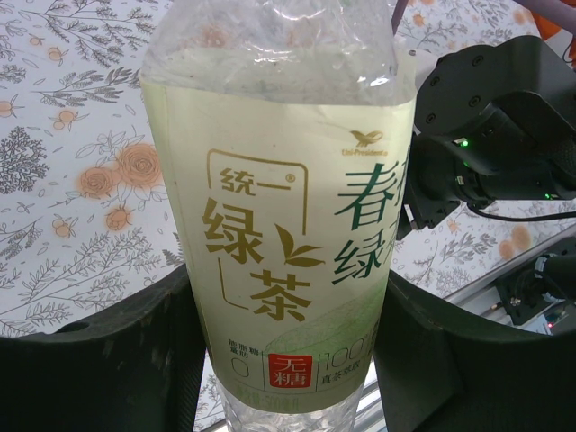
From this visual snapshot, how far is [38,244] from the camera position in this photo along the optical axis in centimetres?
29.9

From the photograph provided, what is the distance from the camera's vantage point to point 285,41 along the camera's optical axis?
6.6 cm

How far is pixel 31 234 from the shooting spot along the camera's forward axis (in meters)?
0.299

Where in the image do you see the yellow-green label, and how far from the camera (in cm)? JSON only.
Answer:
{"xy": [297, 243], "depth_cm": 7.6}

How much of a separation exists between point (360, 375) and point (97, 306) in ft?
0.896

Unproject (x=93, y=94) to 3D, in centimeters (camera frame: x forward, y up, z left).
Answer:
(33.7, 11.7, 18.5)

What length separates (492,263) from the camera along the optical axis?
1.623 ft

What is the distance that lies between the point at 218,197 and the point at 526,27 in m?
0.792

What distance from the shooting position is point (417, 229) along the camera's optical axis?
1.066 ft

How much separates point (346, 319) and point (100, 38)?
385 millimetres

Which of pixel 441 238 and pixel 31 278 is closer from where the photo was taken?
pixel 31 278

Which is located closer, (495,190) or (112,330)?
(112,330)

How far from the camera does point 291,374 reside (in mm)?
98

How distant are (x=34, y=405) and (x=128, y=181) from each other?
0.312 metres

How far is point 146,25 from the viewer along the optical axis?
369 mm

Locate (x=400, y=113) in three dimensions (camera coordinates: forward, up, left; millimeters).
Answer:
(66, 19, -22)

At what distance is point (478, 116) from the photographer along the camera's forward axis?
0.607 ft

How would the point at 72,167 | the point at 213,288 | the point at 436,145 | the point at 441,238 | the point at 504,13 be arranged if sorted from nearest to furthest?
the point at 213,288, the point at 436,145, the point at 72,167, the point at 441,238, the point at 504,13
